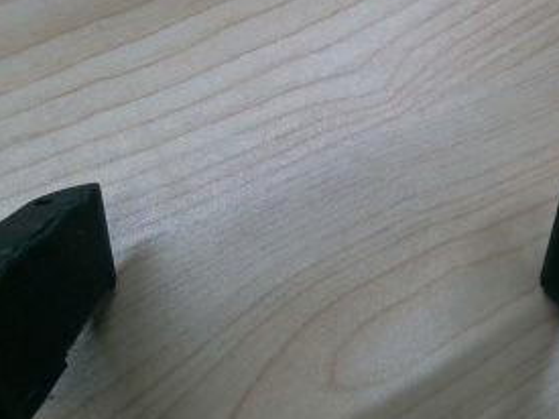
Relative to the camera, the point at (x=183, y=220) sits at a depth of 0.103 m.
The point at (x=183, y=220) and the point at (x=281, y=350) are 0.037 m apart.
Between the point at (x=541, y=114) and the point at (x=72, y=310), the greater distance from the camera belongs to the point at (x=541, y=114).
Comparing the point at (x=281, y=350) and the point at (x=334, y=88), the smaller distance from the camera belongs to the point at (x=281, y=350).
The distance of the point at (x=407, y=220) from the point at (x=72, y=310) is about 0.071 m.
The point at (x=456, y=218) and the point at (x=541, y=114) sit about 0.040 m from each other.
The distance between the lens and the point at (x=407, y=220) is 0.102 m.
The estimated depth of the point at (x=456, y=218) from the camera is 0.102 m.
